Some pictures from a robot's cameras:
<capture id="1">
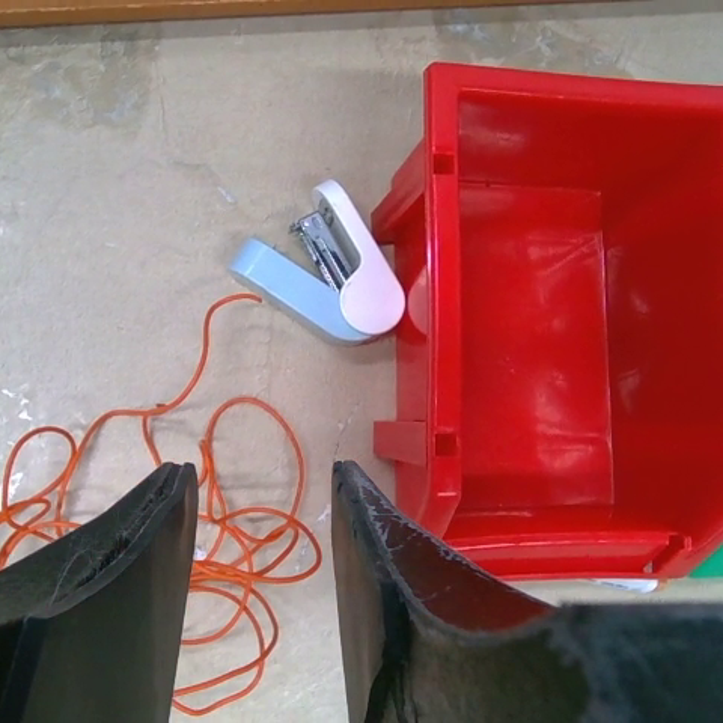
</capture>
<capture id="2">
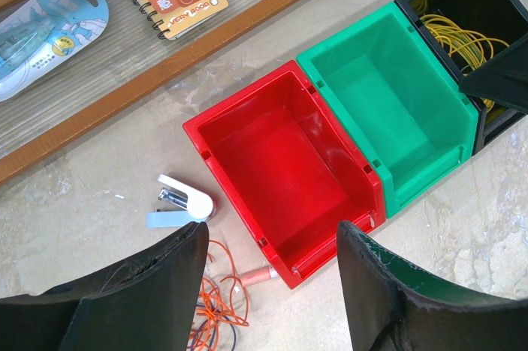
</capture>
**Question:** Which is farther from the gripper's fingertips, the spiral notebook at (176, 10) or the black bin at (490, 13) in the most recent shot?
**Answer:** The black bin

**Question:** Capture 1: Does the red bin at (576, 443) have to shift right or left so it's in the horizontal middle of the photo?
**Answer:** Left

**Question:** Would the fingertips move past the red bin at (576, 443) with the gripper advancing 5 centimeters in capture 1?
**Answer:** No

